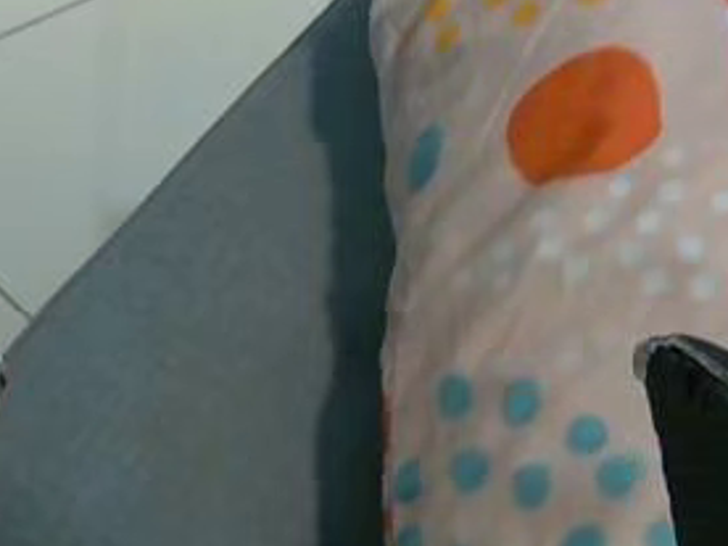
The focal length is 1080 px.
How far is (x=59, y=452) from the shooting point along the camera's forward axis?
0.396 meters

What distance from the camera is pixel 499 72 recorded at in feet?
1.348

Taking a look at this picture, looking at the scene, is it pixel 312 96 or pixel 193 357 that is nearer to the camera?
pixel 193 357

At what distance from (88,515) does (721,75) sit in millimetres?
269

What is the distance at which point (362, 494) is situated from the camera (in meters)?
0.393

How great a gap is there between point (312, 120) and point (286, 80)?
0.033 m

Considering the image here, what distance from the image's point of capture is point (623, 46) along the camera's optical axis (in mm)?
391

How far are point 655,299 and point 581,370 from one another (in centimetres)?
3.2

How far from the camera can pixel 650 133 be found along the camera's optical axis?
1.190 feet

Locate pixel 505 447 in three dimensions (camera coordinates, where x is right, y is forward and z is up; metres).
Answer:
(0.039, 0.309, -0.049)

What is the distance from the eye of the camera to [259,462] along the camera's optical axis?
0.404 meters

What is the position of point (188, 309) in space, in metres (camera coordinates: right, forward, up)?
(-0.075, 0.456, -0.016)

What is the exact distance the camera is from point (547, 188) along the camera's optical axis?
1.190 ft

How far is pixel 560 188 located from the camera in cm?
36.0

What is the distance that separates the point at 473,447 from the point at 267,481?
110 millimetres

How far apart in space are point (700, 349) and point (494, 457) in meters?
0.203

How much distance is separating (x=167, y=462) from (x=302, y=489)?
0.168ft

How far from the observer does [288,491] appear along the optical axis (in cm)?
39.6

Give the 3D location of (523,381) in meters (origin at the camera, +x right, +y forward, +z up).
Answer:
(0.045, 0.320, -0.031)

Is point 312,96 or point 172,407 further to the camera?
point 312,96
